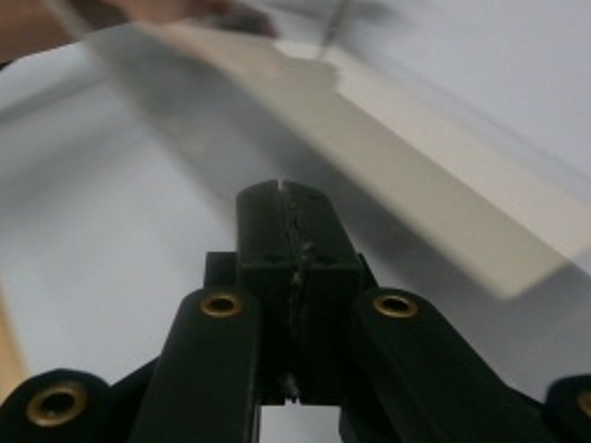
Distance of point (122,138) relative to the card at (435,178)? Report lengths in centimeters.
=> 20.1
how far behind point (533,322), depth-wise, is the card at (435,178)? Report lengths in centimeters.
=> 5.5
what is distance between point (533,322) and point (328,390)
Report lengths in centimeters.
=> 19.4
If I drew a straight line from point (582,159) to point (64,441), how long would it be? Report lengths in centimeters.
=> 32.5
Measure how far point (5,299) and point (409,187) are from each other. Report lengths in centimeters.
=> 23.1
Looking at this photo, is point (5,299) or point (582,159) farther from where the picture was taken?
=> point (582,159)
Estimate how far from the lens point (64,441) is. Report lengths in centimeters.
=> 5.1
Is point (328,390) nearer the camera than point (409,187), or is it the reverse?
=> point (328,390)
